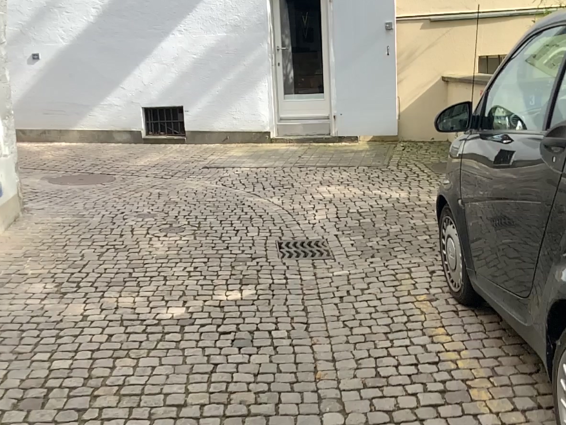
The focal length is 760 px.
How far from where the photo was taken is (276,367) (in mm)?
3546

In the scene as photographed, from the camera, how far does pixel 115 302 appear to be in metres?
4.50

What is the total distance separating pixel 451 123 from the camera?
3.56 metres

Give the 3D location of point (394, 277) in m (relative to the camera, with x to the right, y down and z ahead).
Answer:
(0.71, 0.41, 4.88)

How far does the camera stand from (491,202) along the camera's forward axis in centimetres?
326

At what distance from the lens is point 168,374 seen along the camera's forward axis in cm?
348

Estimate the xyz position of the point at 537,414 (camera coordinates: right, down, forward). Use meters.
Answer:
(0.98, 0.77, 2.98)

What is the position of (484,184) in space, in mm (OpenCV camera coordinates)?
(866, -122, 3283)

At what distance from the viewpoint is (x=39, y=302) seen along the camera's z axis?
449cm

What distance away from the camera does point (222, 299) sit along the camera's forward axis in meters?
4.56

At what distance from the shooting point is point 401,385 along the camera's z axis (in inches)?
130

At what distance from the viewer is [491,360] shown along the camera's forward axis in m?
3.50
